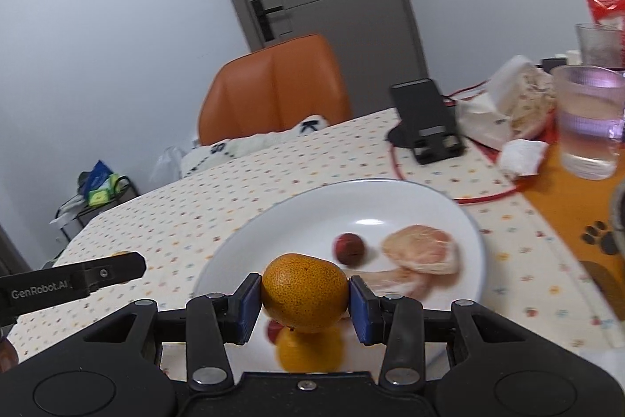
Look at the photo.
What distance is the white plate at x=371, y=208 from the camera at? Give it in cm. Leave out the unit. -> 28.0
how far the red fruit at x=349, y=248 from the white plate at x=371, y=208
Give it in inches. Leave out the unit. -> 2.0
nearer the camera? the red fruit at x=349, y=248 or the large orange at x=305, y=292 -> large orange
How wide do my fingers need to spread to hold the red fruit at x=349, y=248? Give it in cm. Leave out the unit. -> 2.5
